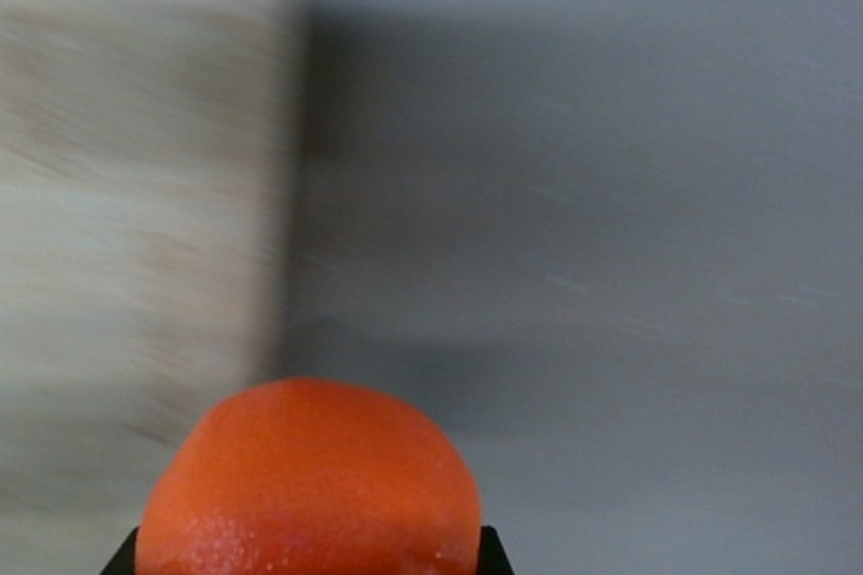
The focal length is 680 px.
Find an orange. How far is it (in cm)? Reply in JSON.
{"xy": [309, 534], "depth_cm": 11.9}
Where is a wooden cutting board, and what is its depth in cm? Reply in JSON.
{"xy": [46, 60], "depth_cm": 15.0}
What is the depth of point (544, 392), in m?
0.217
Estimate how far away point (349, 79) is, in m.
0.167
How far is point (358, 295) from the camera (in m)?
0.196
